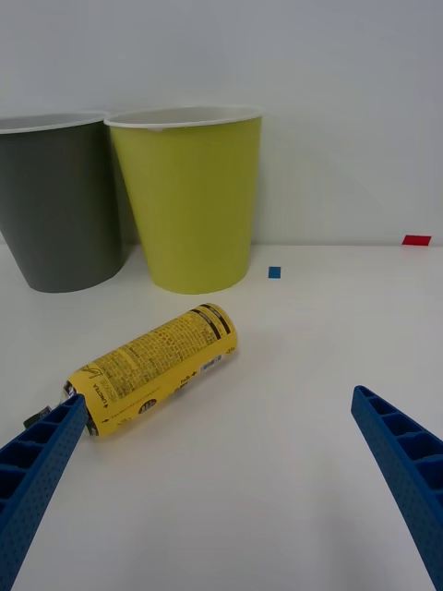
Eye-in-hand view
Input: Given the spot at (110,207) and the spot at (135,400), return the one closer to the camera.
Output: the spot at (135,400)
Input: how far apart the spot at (110,207) and the spot at (272,501)
Give it in cm.
Output: 43.9 cm
Input: Which is closer to where the photo was taken from, the spot at (174,45) or the spot at (63,476)?
Output: the spot at (63,476)
Input: Please estimate how far the spot at (174,45) lies from the spot at (135,400). Give it in cm.
Output: 49.3 cm
Input: how far away is the spot at (191,442) from the camera in this shot
Give it in cm.
Output: 32.1 cm
Input: Please report the distance between the lens and the spot at (105,40). Give it in cm.
Output: 51.8 cm
Input: So how far away from us is the spot at (272,501) in this picture? Give it in cm.
Output: 27.4 cm
